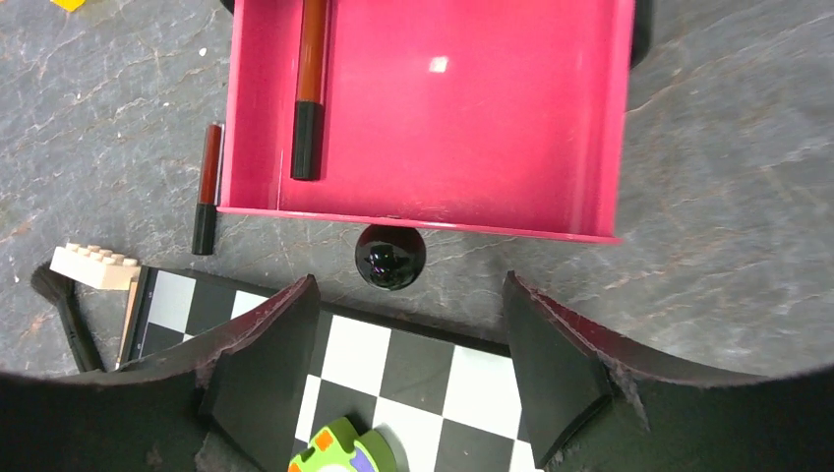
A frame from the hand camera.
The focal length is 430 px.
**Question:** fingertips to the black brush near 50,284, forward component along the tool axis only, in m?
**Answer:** 0.116m

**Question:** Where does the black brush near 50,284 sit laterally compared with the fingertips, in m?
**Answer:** Left by 0.312m

